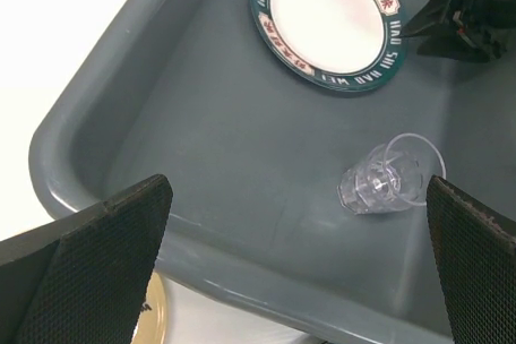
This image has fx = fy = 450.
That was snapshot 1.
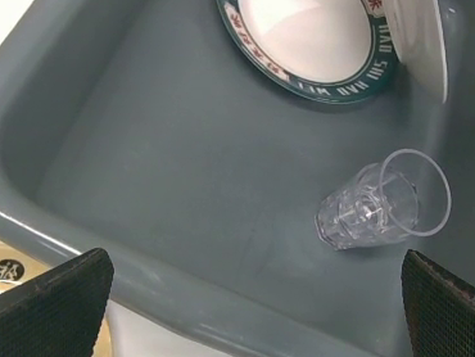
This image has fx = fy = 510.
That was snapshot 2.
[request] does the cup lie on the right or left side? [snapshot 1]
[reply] right
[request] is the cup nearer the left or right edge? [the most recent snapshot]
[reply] right
